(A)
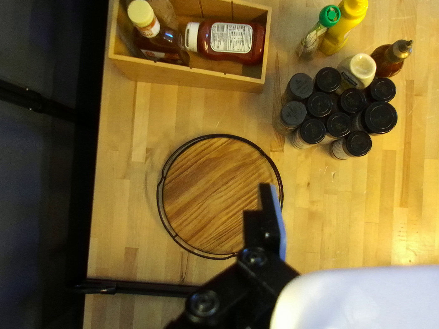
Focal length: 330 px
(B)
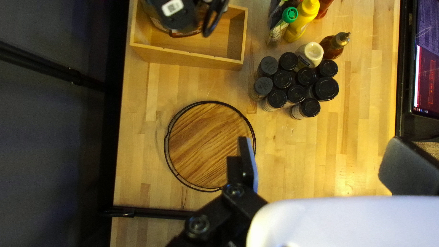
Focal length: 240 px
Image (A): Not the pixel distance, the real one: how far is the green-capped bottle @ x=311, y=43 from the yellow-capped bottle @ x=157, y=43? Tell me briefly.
That's roughly 10.9 in.
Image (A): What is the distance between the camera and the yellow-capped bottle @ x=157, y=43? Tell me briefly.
About 21.6 in from the camera.
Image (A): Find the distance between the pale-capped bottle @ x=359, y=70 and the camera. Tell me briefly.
Depth: 21.0 in.
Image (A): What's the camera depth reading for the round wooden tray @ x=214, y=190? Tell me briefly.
I'd say 25.5 in.
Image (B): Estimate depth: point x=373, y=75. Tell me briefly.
Roughly 26.3 in from the viewpoint.
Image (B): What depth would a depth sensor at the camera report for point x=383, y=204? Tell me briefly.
Its depth is about 3.1 in.
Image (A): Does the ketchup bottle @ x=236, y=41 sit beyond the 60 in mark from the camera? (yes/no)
No
